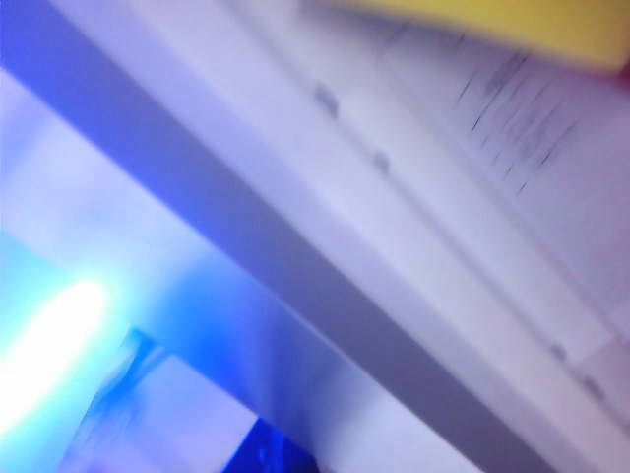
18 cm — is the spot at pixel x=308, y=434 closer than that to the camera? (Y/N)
Y
